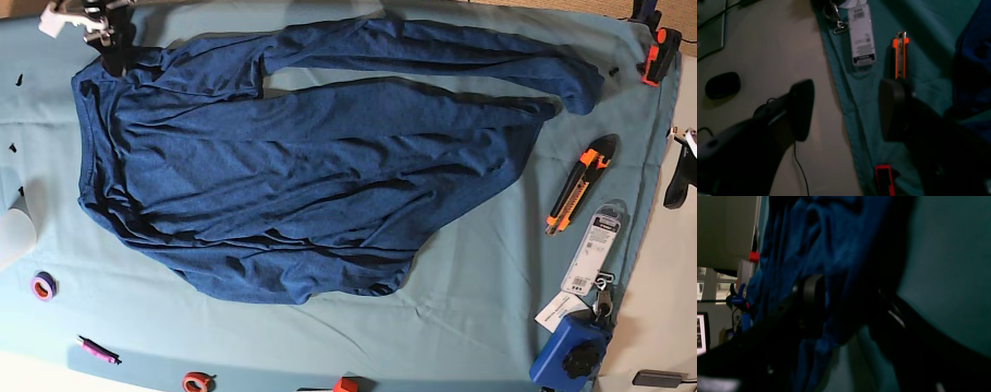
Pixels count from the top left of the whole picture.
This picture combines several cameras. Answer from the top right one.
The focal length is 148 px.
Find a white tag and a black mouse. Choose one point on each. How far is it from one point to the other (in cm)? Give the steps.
White tag: at (861, 35), depth ~ 30.8 cm
Black mouse: at (723, 85), depth ~ 42.3 cm
Difference across the image ~ 40.2 cm
Depth difference = 42.3 - 30.8 = 11.5 cm
Total distance = sqrt(difference across the image**2 + depth difference**2) = sqrt(40.2**2 + 11.5**2) = 41.8 cm
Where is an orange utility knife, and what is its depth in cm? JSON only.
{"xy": [899, 57], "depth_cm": 28.7}
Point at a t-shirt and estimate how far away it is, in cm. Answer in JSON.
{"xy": [988, 59], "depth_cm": 24.5}
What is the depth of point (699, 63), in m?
0.49
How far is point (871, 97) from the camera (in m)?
0.31
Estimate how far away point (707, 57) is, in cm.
48.3
